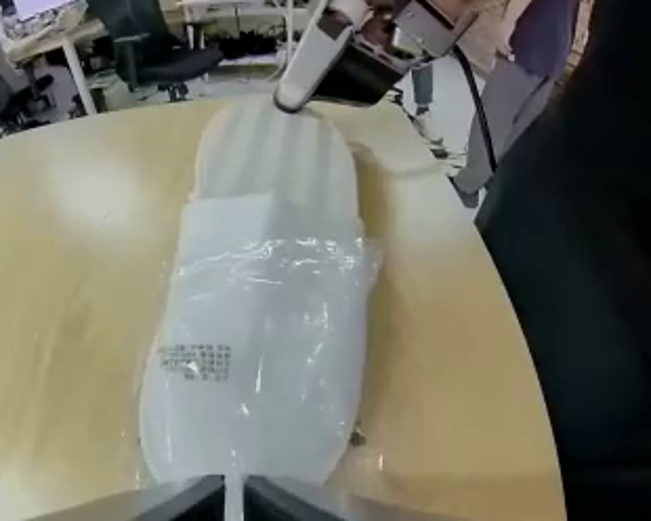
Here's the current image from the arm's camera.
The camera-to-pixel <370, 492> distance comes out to 0.118 meters.
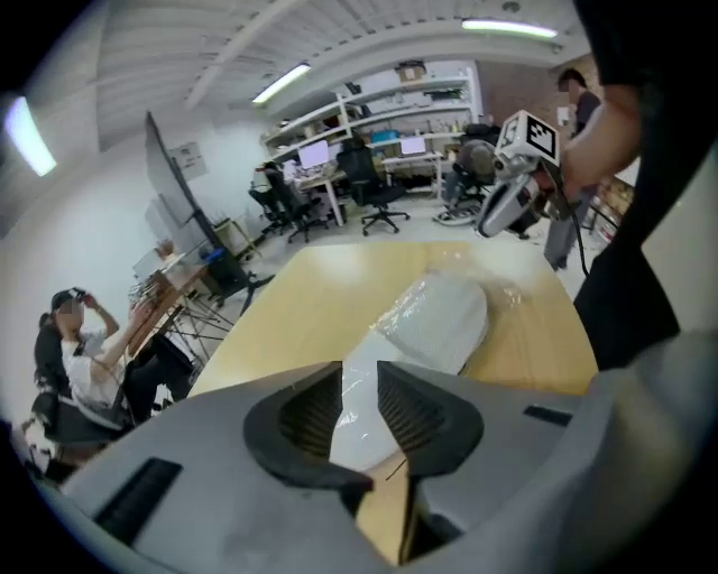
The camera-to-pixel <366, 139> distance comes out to 2.455 meters.
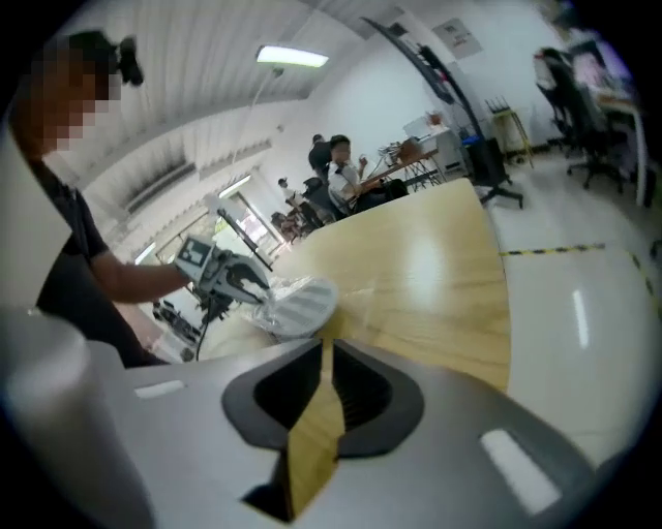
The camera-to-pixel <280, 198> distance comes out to 5.389 meters.
